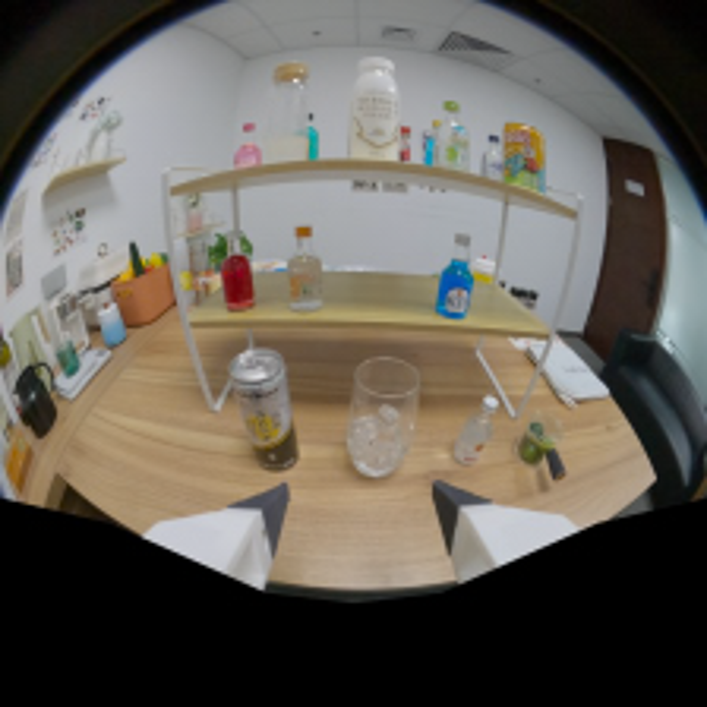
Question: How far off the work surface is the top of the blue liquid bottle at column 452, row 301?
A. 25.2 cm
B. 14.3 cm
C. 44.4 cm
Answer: A.

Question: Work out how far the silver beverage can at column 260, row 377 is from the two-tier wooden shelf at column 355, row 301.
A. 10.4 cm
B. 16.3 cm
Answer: B.

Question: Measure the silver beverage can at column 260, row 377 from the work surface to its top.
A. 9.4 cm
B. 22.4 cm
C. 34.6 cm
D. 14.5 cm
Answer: D.

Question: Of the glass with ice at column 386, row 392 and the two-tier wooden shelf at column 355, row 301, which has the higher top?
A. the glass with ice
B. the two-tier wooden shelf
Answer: B.

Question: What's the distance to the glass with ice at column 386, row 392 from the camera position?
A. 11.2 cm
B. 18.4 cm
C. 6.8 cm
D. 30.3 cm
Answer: D.

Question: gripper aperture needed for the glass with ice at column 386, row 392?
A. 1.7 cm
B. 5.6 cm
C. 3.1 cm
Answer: B.

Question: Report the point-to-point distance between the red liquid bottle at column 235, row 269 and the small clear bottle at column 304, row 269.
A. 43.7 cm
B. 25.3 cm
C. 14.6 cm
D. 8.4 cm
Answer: D.

